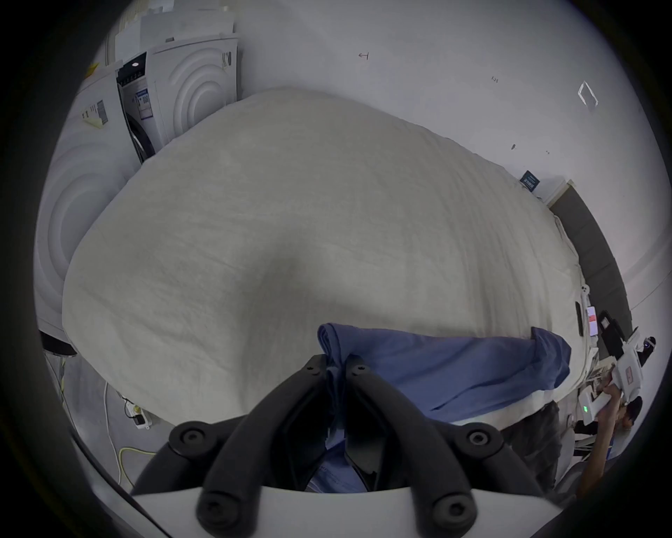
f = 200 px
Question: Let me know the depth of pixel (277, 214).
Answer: 11.3 inches

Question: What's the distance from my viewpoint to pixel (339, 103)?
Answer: 25.7 inches

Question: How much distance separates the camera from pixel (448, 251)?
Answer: 13.1 inches

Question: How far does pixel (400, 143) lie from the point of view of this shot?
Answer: 20.8 inches

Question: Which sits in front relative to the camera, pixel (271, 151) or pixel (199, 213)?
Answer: Pixel (199, 213)

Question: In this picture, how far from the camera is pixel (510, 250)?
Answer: 15.8 inches

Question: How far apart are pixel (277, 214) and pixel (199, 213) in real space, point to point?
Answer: 5.1 inches

